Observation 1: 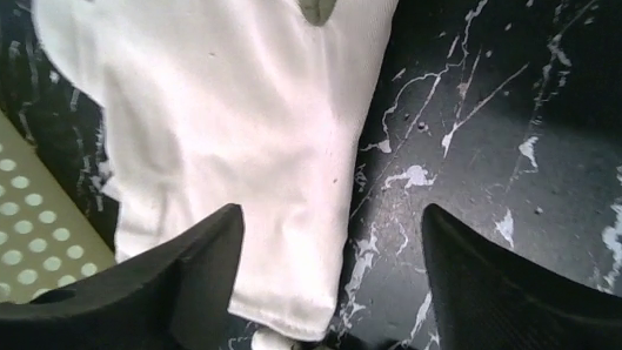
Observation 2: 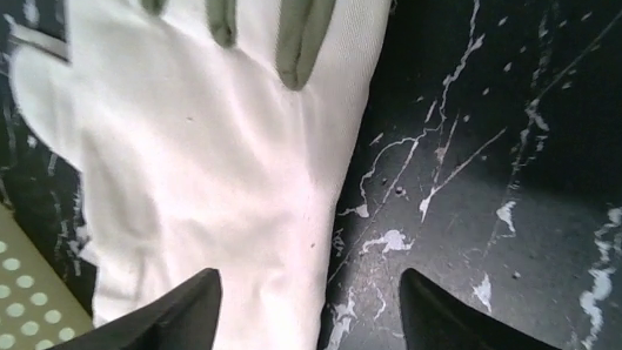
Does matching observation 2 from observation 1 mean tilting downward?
no
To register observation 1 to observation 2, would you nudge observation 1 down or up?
down
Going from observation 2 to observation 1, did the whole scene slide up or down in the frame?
up
